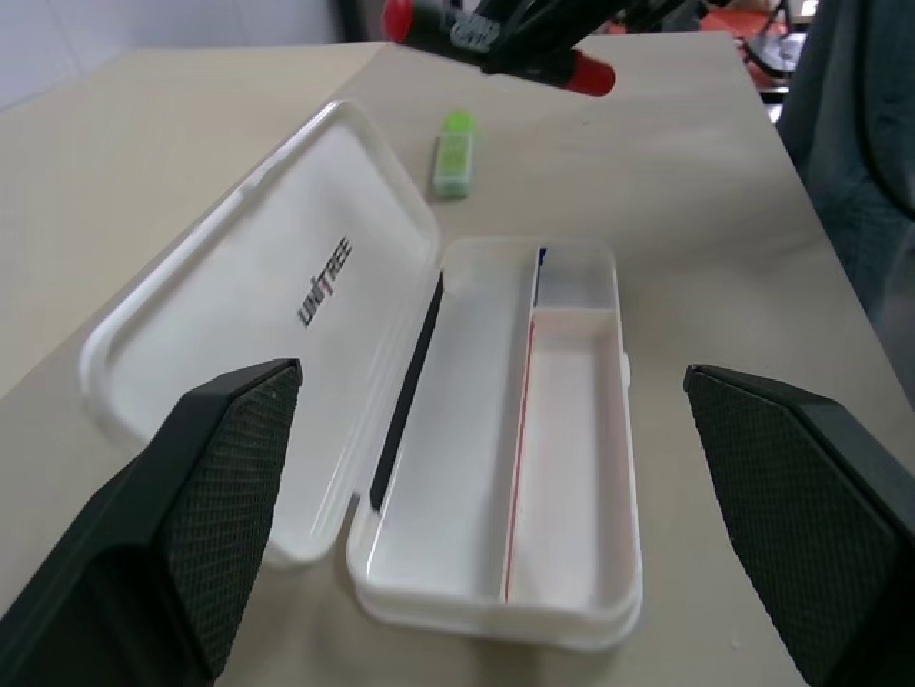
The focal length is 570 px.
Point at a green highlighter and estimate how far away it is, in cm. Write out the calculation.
Position in the image: (455, 142)
Edge pixels: (436, 153), (470, 154)
Size in the image = √((470 − 436)² + (154 − 153)²) = 34 px
Real size ≈ 2.4 cm
Distance = focal length × real size / size in the image = 570 × 2.4 / 34 = 40.2 cm
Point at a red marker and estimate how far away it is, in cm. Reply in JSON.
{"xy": [431, 27], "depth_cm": 21.4}
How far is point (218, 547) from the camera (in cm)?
6.8
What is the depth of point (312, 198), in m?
0.20
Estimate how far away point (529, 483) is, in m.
0.19
